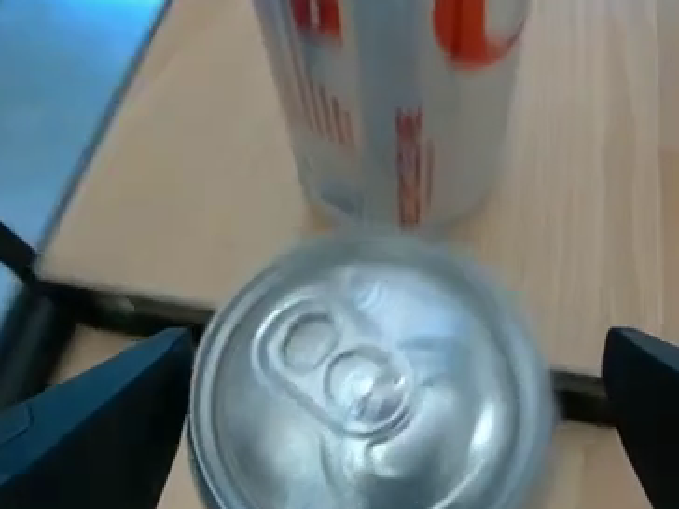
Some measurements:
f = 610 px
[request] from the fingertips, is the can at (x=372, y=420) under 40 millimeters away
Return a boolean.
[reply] true
